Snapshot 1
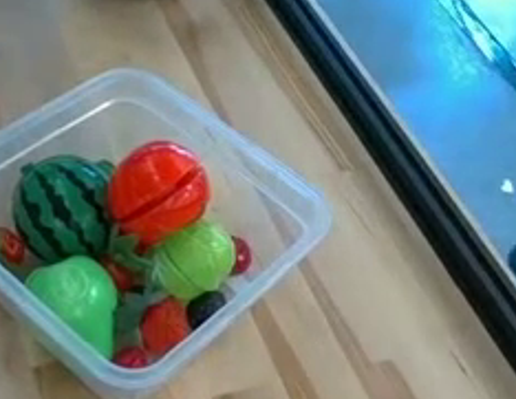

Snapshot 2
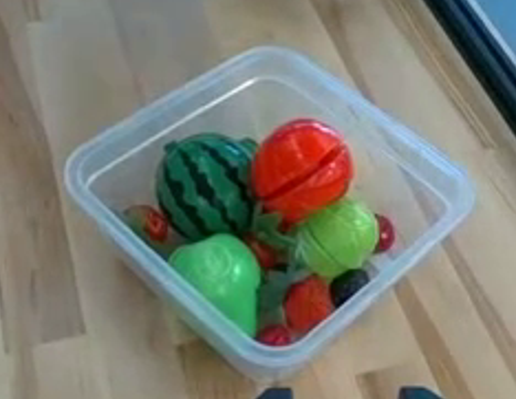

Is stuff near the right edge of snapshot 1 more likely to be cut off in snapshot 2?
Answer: yes
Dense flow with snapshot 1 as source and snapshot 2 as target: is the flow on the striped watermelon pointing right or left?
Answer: right
